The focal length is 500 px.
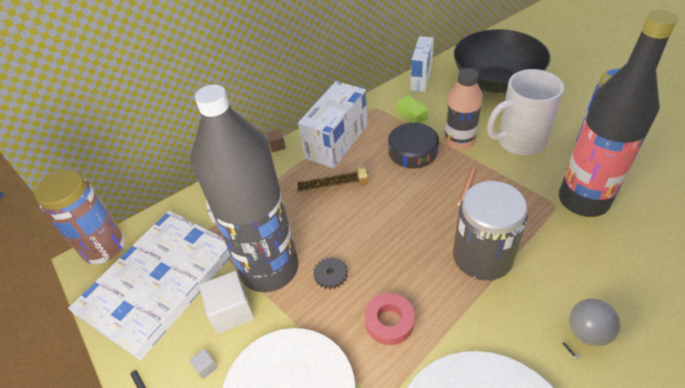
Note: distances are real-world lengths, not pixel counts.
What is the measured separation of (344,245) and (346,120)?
218 mm

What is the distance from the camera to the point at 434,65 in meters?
1.03

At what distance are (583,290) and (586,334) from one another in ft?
0.31

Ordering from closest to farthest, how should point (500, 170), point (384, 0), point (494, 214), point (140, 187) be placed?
point (494, 214)
point (500, 170)
point (140, 187)
point (384, 0)

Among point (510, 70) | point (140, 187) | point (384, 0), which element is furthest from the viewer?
point (384, 0)

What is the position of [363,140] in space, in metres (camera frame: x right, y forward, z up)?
(0.037, 0.895, 0.096)

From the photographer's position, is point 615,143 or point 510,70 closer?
point 615,143

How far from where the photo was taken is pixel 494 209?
24.27 inches

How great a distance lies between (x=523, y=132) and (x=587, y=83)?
252 millimetres

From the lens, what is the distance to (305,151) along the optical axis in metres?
0.86

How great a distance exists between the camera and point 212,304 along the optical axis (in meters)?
0.64

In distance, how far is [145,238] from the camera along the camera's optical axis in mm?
761

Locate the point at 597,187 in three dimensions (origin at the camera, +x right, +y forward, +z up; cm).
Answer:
(35.5, 69.8, 1.0)

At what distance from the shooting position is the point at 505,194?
0.63m

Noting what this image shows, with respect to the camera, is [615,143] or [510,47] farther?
[510,47]

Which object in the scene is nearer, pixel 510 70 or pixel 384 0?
pixel 510 70

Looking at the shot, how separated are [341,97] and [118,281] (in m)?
0.45

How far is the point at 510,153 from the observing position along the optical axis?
2.773ft

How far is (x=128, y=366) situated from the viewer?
2.122 feet

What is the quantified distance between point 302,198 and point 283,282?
0.17 m

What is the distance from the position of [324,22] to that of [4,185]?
4.502 feet

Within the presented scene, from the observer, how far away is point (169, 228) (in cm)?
77.0

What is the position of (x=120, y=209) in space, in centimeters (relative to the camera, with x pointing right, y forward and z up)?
(-52.4, 118.2, -3.7)
